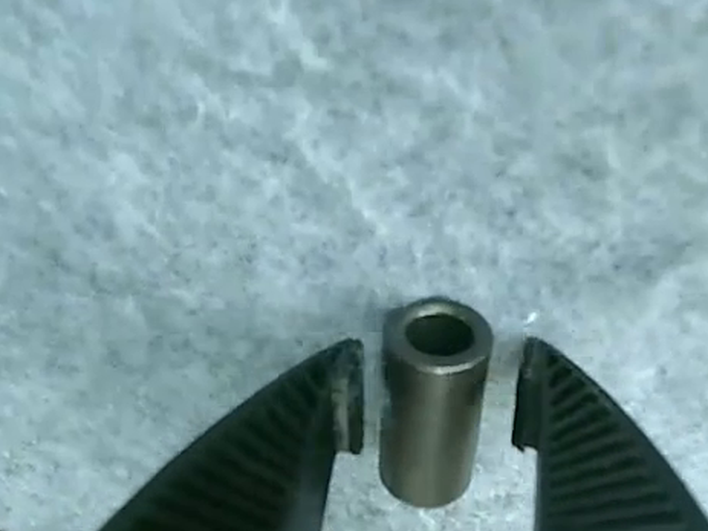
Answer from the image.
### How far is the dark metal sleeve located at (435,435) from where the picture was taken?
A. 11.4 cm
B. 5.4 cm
A. 11.4 cm

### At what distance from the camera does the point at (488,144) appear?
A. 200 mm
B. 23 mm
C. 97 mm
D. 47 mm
C. 97 mm

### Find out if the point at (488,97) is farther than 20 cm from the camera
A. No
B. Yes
A. No

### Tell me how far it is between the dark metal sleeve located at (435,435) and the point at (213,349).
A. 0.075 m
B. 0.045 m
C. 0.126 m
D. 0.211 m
B. 0.045 m

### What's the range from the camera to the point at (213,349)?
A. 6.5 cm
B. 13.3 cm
B. 13.3 cm

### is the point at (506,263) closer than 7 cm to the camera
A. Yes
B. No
B. No

